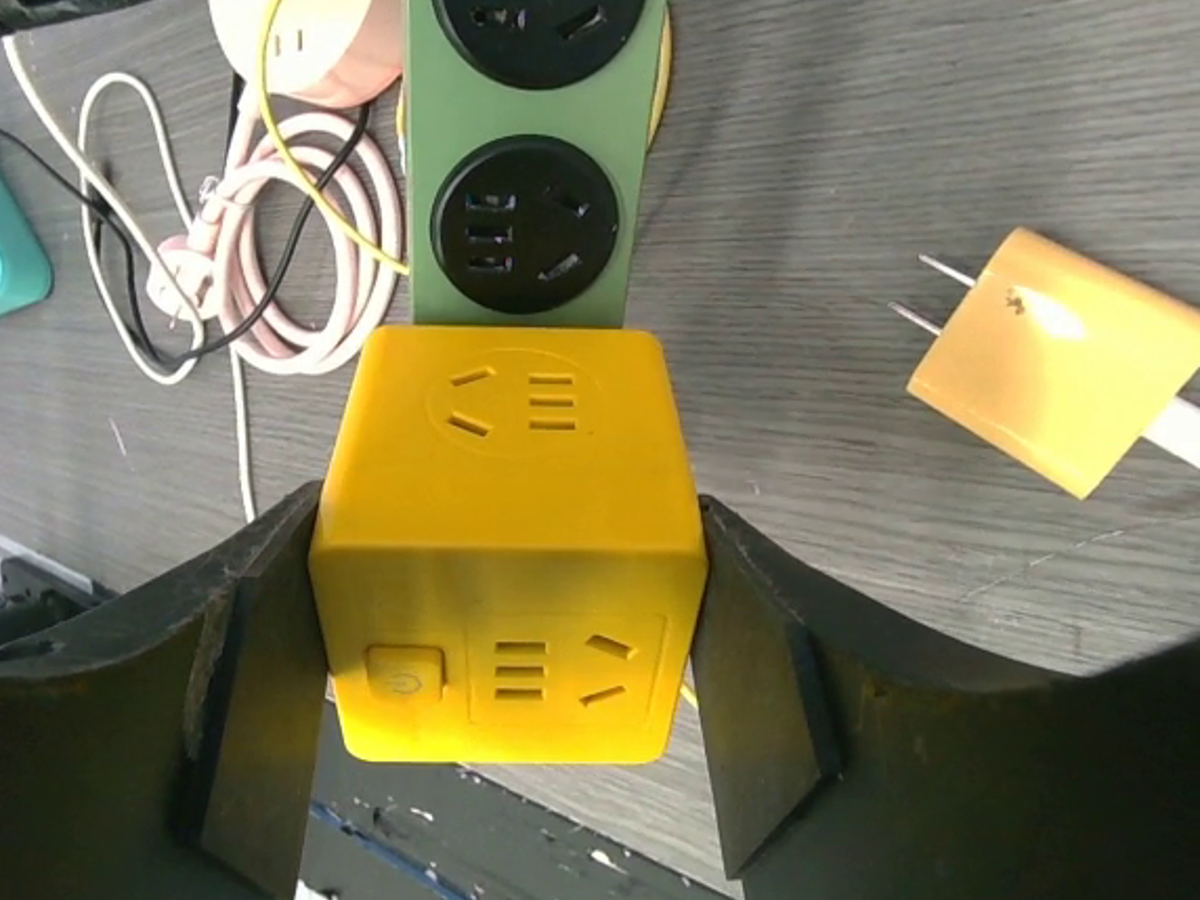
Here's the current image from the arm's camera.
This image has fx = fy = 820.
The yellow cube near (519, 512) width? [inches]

approximately 2.2 inches

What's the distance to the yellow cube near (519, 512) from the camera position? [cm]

approximately 12.0 centimeters

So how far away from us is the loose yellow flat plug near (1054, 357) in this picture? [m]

approximately 0.163 meters

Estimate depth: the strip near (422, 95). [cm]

approximately 14.9 centimeters

